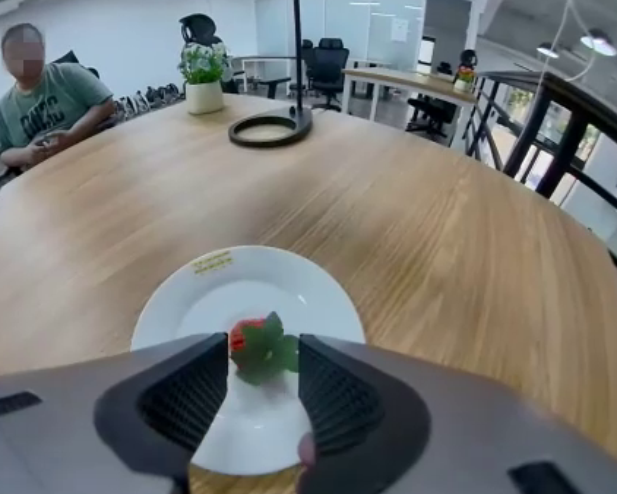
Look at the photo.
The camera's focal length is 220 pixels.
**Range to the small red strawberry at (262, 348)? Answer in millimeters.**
115 millimeters

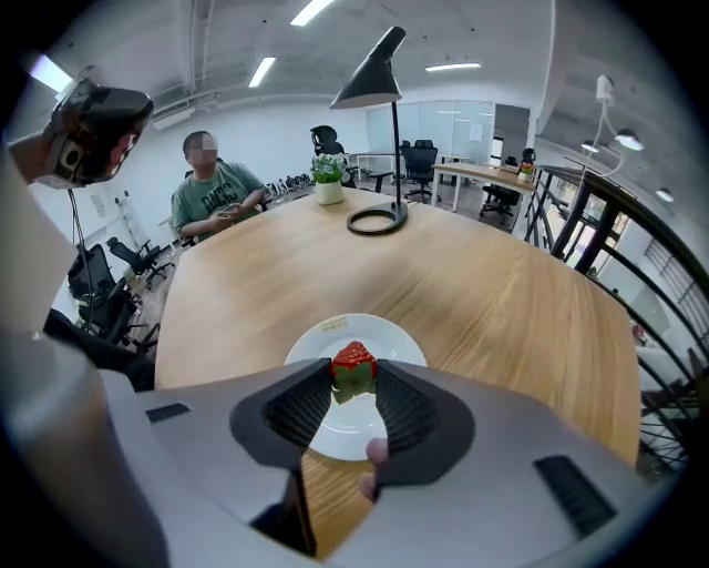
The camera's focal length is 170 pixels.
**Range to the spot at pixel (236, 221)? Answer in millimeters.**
865 millimeters

